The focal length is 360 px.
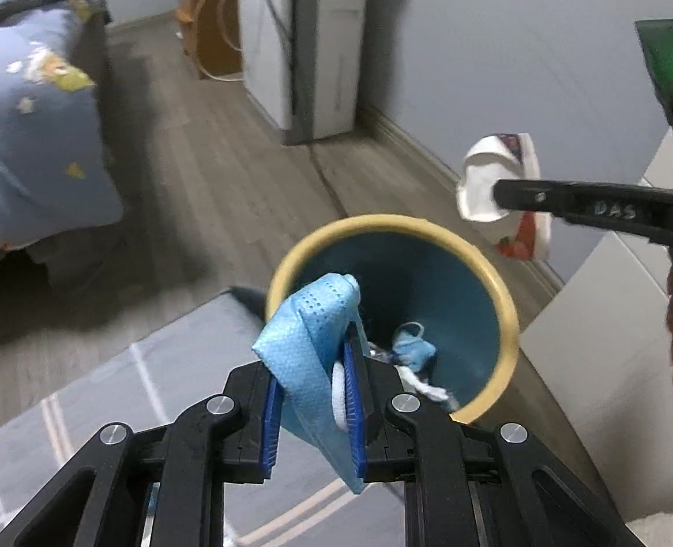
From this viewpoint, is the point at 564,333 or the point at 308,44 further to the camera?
the point at 308,44

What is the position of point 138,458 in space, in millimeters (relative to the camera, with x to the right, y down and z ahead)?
(-44, 43, 64)

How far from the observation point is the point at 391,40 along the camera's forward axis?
77.8cm

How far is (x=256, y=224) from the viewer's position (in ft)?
2.498

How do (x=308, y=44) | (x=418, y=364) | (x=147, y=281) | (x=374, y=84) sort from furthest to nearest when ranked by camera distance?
(x=374, y=84) → (x=308, y=44) → (x=147, y=281) → (x=418, y=364)

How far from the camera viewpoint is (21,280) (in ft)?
1.950

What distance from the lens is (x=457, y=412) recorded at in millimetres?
284

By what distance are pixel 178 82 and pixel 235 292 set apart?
4.244ft

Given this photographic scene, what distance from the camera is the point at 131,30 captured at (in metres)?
1.927

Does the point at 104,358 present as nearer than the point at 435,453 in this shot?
No

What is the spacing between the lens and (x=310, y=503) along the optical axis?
25.5cm

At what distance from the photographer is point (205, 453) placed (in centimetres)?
6.2

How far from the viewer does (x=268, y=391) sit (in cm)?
8.9

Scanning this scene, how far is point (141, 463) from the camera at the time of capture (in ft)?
0.205

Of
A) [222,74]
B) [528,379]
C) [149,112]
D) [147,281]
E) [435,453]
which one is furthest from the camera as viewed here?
[222,74]

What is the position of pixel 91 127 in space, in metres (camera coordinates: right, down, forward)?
(-0.369, -0.215, 0.410)

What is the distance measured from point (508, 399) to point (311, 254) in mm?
450

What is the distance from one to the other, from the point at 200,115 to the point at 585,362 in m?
1.246

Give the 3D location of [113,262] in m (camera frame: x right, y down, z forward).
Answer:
(-0.480, -0.016, 0.659)

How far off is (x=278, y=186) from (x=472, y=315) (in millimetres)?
592

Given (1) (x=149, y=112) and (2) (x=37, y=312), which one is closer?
(2) (x=37, y=312)

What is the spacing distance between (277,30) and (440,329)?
754 millimetres

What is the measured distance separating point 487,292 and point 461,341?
9.4 centimetres
